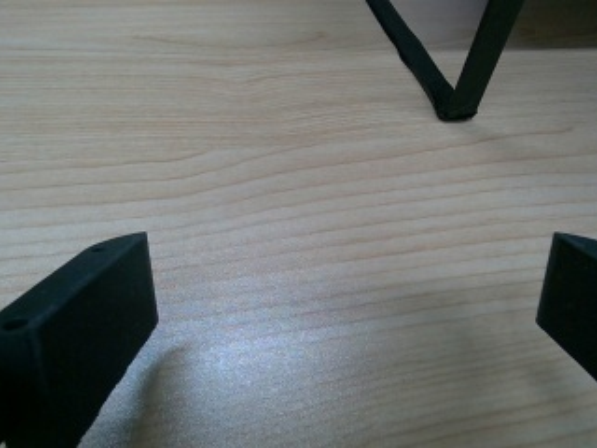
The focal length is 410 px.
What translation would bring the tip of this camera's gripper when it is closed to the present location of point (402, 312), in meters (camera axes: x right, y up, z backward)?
(0.027, -0.025, -0.035)

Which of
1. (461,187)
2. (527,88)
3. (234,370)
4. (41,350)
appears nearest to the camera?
(41,350)

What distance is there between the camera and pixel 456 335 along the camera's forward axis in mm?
145

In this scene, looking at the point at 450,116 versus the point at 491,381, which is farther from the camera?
the point at 450,116

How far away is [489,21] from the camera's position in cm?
17.3

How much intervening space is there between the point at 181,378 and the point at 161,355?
11mm

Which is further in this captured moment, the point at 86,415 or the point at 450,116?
the point at 450,116

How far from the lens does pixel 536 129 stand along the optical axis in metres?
0.22

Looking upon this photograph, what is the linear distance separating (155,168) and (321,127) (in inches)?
3.27

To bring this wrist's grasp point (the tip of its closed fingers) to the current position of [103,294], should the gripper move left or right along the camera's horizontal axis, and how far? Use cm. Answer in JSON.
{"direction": "left", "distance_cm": 4.8}

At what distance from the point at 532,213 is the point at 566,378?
0.241ft

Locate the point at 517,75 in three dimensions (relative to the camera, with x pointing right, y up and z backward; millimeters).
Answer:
(136, 92, -248)

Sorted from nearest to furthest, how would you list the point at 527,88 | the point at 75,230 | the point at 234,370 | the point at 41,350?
the point at 41,350
the point at 234,370
the point at 75,230
the point at 527,88

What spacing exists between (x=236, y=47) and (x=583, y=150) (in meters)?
0.20

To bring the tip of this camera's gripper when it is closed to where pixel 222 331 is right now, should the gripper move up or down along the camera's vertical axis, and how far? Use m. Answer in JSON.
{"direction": "down", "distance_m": 0.030}

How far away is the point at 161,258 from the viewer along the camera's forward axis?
6.16 inches

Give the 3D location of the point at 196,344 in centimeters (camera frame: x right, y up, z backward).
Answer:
(-3.4, -4.1, -13.7)

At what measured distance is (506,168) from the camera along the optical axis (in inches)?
7.75

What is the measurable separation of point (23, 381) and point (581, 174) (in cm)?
23.3

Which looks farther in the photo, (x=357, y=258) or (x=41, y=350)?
(x=357, y=258)

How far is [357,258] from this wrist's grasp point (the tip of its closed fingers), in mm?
50

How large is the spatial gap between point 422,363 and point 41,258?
144 millimetres

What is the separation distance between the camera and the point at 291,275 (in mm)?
155

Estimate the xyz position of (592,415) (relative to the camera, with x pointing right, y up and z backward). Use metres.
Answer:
(0.097, -0.063, -0.130)

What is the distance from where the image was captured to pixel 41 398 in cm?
6.1

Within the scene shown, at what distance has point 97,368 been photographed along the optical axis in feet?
0.24

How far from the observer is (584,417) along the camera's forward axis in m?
0.13
